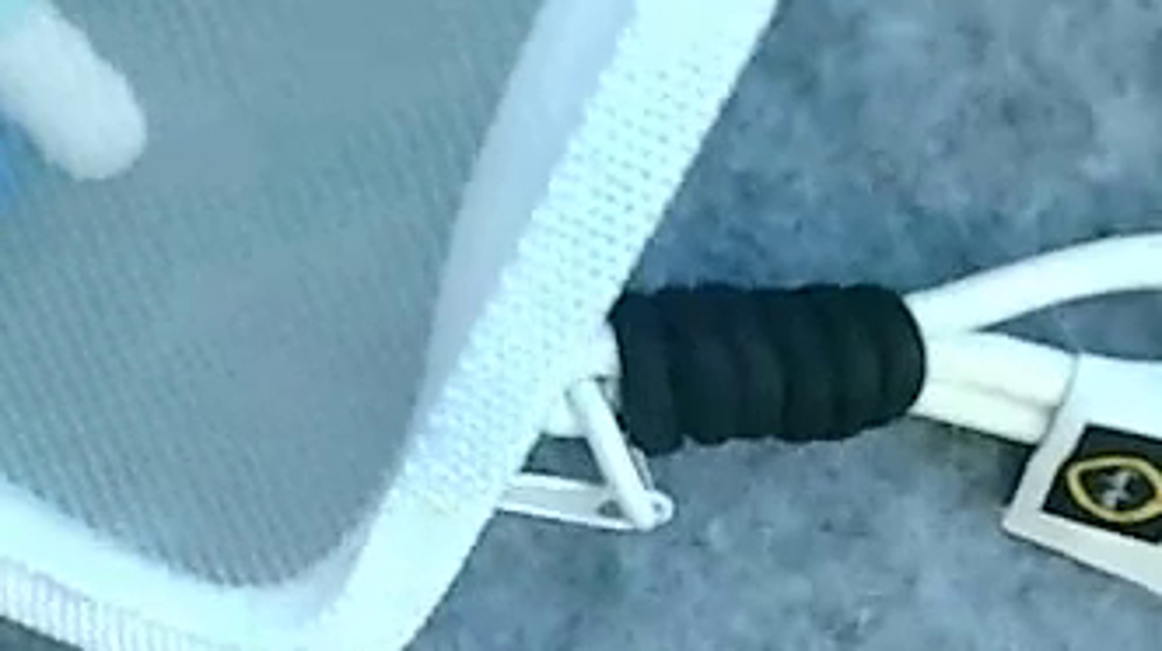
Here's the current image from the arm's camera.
### What would you say the width of the black bead is, in metres?
0.017 m

### I need the length of the black bead.
A: 0.023 m
B: 0.034 m
B

### The black bead — depth?
A: 0.086 m
B: 0.171 m
C: 0.339 m
B

